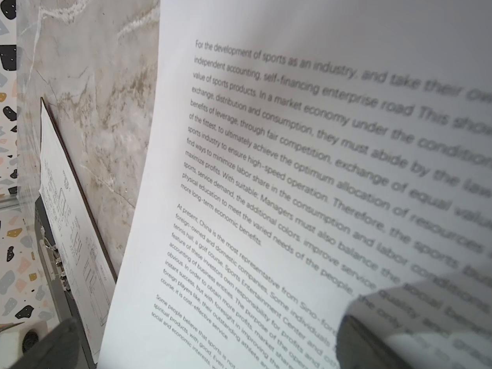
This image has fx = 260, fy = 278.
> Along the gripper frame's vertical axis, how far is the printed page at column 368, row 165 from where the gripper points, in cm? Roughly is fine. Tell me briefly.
You'd move 6 cm up.
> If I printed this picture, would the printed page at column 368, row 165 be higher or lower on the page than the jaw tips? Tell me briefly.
In the picture, the printed page at column 368, row 165 appears higher than the jaw tips.
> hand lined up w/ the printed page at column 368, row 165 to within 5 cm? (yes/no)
No.
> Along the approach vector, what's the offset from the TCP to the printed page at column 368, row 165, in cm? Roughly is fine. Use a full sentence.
In the gripper's forward direction, the gap from the tips to the printed page at column 368, row 165 measures 1 cm.
